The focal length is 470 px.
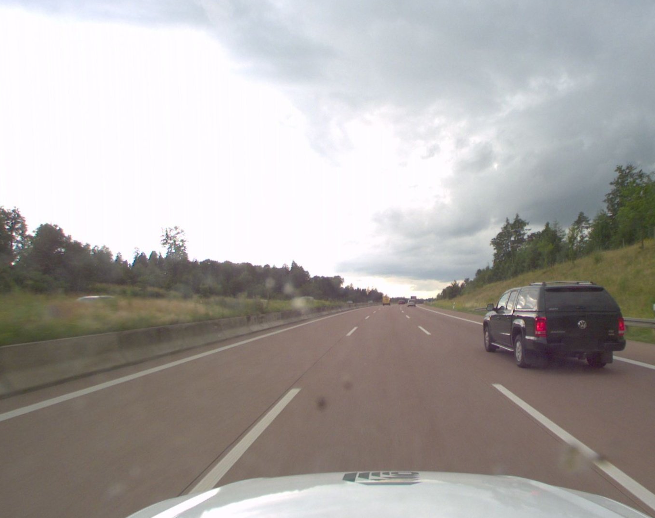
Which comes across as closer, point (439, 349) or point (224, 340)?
point (439, 349)

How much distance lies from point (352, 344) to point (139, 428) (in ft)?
33.8

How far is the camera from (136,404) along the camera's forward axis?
23.3ft

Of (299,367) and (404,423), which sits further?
(299,367)

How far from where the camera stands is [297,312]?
3415cm

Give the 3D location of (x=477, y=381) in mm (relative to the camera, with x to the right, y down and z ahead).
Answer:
(2711, 2175, 8013)

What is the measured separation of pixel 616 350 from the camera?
7417 mm

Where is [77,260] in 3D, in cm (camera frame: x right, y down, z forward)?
(-3233, 43, 6492)

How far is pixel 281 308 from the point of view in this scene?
29.9 metres

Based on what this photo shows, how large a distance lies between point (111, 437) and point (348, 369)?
214 inches

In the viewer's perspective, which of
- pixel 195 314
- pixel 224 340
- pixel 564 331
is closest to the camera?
pixel 564 331

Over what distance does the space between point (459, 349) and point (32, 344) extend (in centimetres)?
1036

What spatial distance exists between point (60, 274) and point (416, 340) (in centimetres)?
6076

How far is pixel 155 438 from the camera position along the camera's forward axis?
209 inches

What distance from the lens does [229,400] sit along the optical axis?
709 centimetres

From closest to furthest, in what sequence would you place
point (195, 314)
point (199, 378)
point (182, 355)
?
point (199, 378) → point (182, 355) → point (195, 314)

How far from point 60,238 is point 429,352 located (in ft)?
211

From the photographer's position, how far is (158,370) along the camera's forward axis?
34.8ft

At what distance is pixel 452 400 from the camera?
21.8 feet

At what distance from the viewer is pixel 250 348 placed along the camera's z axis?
49.0ft

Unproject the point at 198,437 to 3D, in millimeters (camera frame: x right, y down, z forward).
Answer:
(-1414, 1977, 5235)

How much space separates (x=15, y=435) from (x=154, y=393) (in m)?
2.47

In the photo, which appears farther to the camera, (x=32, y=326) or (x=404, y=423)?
(x=32, y=326)
